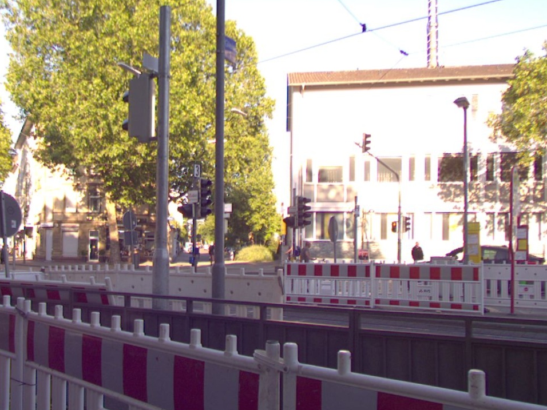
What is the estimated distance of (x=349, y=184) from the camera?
130 ft

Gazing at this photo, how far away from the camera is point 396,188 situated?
3943 cm

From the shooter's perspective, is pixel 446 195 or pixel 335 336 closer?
pixel 335 336

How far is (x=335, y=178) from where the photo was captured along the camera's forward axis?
45478mm

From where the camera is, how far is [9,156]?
6706 centimetres

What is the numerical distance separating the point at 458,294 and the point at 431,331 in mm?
2669

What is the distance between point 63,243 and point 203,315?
4871 centimetres

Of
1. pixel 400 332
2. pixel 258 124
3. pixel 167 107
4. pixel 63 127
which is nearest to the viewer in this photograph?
pixel 167 107

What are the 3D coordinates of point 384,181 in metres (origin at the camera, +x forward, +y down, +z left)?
(42.26, -1.54, -7.57)

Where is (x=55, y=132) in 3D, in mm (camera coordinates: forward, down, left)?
(33055, -4312, 13151)

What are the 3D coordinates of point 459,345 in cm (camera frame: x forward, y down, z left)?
(943, 213, -282)

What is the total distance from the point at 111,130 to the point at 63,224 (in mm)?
21660

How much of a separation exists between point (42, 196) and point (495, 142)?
3808 centimetres

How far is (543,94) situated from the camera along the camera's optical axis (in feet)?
98.3

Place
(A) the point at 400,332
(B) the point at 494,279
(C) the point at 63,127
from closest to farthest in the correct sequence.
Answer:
(A) the point at 400,332
(B) the point at 494,279
(C) the point at 63,127

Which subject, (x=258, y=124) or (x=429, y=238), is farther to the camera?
(x=258, y=124)

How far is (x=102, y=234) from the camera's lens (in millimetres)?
51495

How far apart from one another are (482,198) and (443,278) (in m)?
28.9

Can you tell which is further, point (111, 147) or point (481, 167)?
point (481, 167)

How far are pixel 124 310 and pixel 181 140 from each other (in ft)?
103

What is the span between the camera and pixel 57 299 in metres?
5.54

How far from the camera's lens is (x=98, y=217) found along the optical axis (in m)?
51.6

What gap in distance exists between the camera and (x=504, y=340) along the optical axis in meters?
10.1
